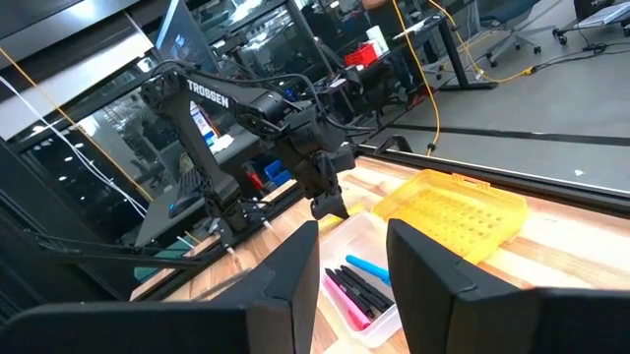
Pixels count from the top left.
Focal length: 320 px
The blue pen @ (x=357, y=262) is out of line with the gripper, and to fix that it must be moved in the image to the left.
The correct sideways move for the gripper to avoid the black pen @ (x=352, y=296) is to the left.
